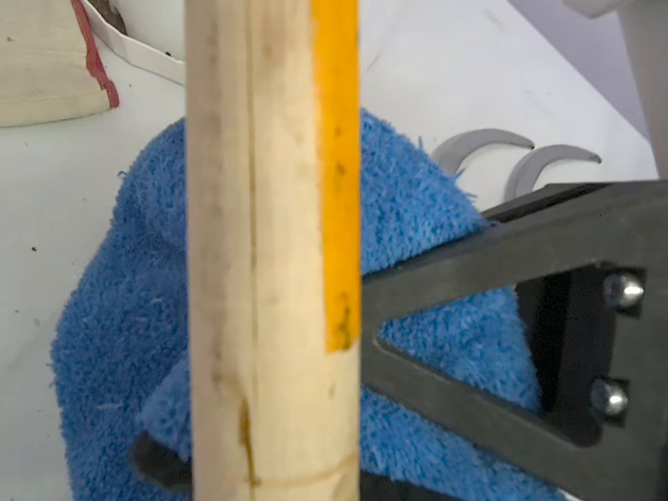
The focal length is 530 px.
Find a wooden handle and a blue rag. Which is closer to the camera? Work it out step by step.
Wooden handle: pixel (274, 70), depth ≈ 5.9 cm
Blue rag: pixel (121, 337), depth ≈ 13.3 cm
Comparison: 5.9 < 13.3
Answer: wooden handle
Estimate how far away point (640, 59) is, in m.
0.137
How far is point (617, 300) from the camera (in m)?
0.107
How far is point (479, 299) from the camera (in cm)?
12.1
